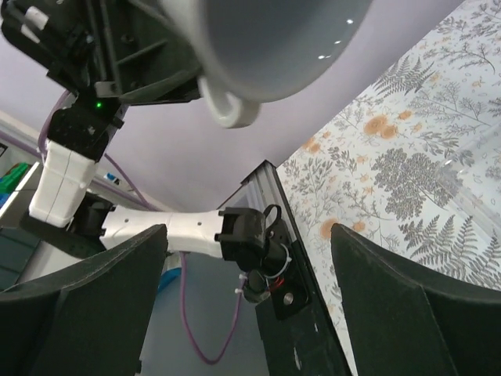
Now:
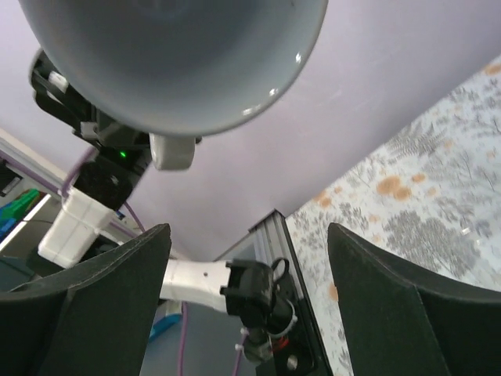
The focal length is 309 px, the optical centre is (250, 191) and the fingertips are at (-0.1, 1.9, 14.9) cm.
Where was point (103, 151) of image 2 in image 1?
[79, 98]
